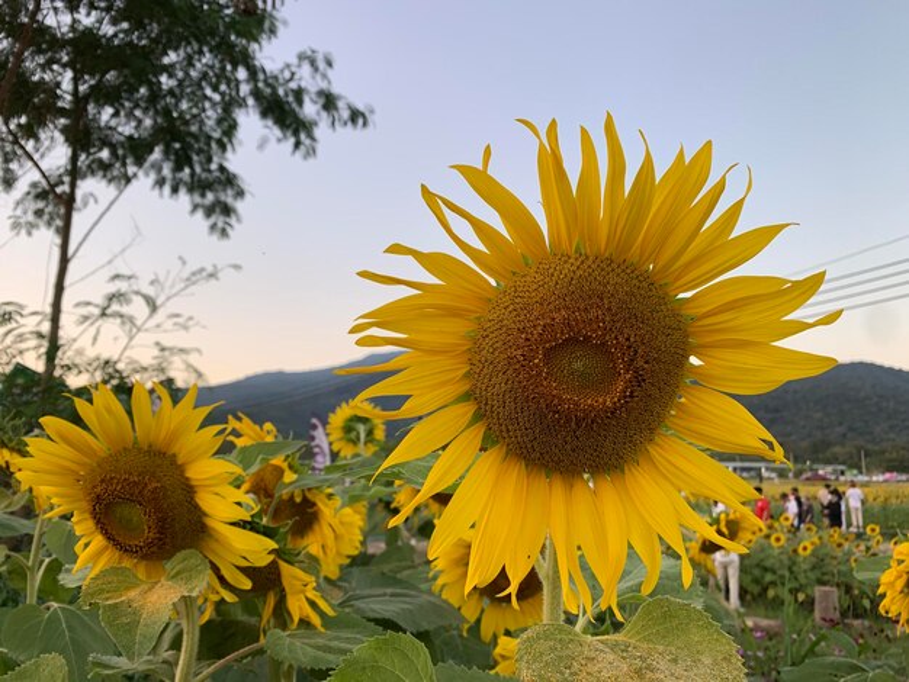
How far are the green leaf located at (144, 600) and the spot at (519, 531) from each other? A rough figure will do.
roughly 24 cm
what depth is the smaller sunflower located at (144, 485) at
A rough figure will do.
93 cm from the camera.
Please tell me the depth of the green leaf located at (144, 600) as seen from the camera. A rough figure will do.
The camera is 80 cm from the green leaf located at (144, 600).
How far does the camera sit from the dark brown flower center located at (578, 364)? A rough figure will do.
75 cm or so.
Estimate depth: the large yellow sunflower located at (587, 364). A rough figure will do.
75 cm or so.
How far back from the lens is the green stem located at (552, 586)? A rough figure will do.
Estimated at 74 cm.
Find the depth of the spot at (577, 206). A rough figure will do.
Approximately 74 cm.
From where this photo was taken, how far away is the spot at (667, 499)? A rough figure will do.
Somewhere near 75 cm.
